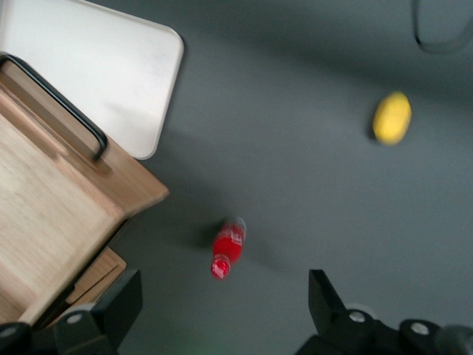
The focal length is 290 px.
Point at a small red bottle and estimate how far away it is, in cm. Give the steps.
Pixel: (232, 234)
Edges: (214, 244), (241, 251)
Span in pixels = √((241 − 214)² + (251 − 244)²) = 28 px
Physical span ≈ 5.0 cm
Distance = focal length × physical span / span in pixels = 290 × 5.0 / 28 = 51.8 cm
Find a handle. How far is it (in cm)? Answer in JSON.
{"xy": [26, 69], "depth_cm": 31.2}
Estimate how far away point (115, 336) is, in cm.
11.2
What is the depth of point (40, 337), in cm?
9.5
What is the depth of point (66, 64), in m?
0.60
